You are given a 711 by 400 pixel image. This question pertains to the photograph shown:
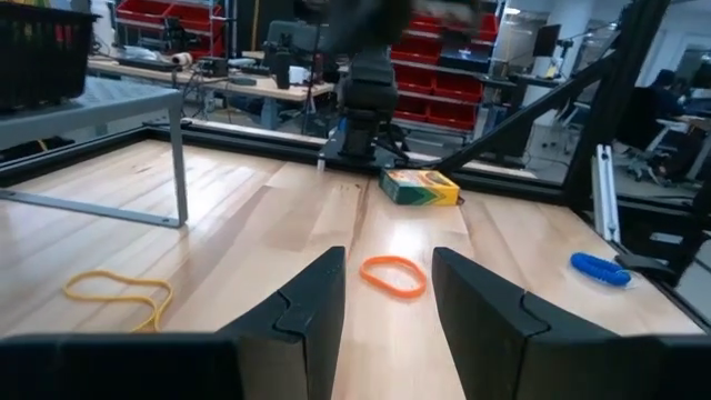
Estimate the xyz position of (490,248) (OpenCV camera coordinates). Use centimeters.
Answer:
(15.4, 5.2, 42.0)

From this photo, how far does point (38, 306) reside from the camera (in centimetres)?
25.0

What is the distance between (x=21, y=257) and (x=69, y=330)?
4.47 inches

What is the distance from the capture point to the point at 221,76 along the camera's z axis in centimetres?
191.7

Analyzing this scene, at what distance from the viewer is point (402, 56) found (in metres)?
3.83

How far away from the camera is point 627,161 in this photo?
3.56 metres

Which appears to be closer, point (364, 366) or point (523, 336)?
point (523, 336)

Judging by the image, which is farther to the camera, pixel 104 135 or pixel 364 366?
pixel 104 135

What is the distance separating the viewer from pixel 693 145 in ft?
10.95

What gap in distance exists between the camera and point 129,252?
31.9 cm

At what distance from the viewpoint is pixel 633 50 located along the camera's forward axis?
19.27 inches

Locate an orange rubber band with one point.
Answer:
(391,276)

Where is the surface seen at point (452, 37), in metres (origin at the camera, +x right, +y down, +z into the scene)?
(0.078, -0.137, 0.295)

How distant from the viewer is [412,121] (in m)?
4.13

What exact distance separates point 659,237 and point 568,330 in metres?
0.69

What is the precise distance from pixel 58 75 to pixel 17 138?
4.8 cm

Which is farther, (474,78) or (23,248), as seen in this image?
(474,78)

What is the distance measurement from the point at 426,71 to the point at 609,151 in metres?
3.60
